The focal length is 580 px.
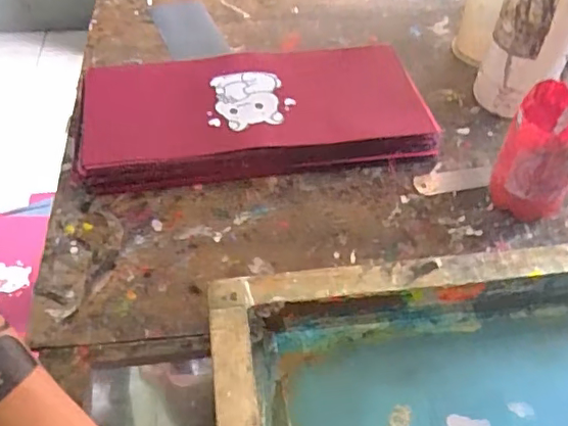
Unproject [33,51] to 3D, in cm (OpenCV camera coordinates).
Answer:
(-80.8, -52.1, 181.1)

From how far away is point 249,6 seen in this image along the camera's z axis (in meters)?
0.792

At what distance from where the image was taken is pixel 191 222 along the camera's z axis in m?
0.541

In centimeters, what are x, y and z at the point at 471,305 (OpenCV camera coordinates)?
(15.5, 7.7, 49.3)

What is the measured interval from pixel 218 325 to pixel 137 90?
340 millimetres

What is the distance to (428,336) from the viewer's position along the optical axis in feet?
1.552

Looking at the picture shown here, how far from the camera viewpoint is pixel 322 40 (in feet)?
2.509

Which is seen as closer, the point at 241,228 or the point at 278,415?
the point at 278,415

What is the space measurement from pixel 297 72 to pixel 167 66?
146 millimetres

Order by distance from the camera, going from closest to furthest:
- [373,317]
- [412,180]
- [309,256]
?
[373,317] → [309,256] → [412,180]

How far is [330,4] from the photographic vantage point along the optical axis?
0.826 m

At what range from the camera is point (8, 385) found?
0.302 metres

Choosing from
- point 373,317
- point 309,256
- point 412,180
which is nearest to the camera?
point 373,317

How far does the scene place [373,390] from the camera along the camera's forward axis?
435 mm

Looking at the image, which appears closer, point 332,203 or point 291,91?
point 332,203

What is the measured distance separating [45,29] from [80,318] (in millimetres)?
1568

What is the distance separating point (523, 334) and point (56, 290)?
1.271ft

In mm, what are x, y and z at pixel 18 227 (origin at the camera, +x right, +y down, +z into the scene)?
(-613, 32, 1313)

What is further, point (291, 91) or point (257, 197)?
point (291, 91)

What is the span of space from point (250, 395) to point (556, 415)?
0.226m

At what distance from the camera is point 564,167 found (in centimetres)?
49.5

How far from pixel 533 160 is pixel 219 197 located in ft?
0.931

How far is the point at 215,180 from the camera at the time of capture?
566mm
